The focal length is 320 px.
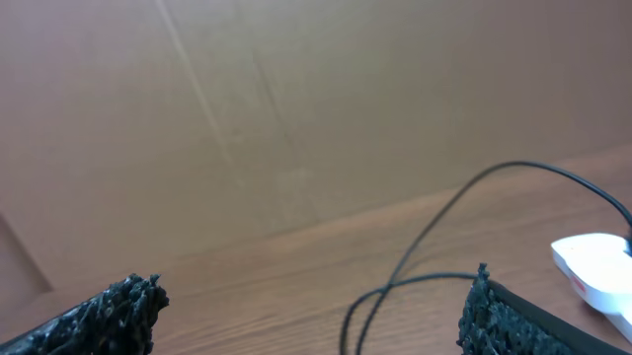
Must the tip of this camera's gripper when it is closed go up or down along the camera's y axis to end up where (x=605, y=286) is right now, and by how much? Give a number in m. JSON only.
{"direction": "down", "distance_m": 0.053}

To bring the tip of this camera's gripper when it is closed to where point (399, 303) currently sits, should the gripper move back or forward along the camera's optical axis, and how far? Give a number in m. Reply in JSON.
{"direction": "forward", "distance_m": 0.291}

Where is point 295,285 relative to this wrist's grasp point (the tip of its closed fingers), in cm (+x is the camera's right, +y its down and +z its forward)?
(-2.7, 13.6, 40.4)

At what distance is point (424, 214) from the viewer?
1.827 ft

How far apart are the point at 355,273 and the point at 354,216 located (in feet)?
0.616

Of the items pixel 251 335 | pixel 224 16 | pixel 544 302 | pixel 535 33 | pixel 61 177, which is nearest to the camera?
pixel 544 302

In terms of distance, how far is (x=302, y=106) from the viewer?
60.7 cm

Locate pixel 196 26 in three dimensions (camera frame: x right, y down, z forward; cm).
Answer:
(-21.8, -28.0, 59.3)

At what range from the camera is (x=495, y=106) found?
1.804ft

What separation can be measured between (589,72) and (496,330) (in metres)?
0.619

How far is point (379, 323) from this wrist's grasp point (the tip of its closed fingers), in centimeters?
31.4

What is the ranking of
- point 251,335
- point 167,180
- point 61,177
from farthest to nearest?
point 61,177 > point 167,180 > point 251,335

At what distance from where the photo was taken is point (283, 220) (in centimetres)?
69.5

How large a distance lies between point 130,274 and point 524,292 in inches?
32.83

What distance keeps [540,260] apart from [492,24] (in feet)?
1.221

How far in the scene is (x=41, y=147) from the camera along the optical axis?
74.4cm

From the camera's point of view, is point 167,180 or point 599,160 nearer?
point 599,160

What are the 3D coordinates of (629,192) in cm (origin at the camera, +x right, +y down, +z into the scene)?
(41.7, 2.2, 41.9)

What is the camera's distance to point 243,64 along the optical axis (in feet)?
1.972

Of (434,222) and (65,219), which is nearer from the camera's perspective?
(434,222)

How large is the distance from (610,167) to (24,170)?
3.926ft

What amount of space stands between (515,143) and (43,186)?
1050mm

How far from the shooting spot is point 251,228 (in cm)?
71.6

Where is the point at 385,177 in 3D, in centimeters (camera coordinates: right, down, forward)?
(14.1, 0.2, 62.4)

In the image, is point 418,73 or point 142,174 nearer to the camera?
point 418,73

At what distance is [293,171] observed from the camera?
0.654 meters

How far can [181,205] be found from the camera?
729mm
